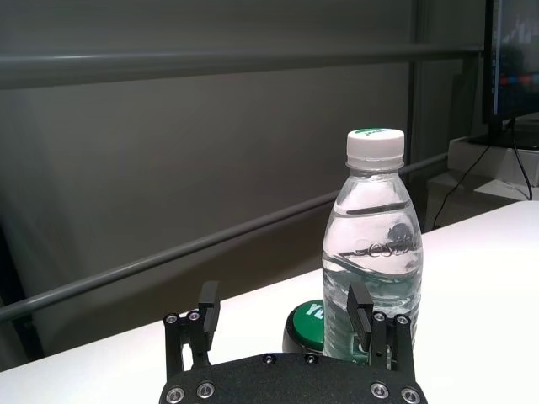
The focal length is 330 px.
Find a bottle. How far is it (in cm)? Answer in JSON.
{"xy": [371, 243], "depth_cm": 18.8}
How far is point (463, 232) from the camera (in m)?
0.550
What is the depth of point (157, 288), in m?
0.863
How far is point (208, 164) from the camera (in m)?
0.840
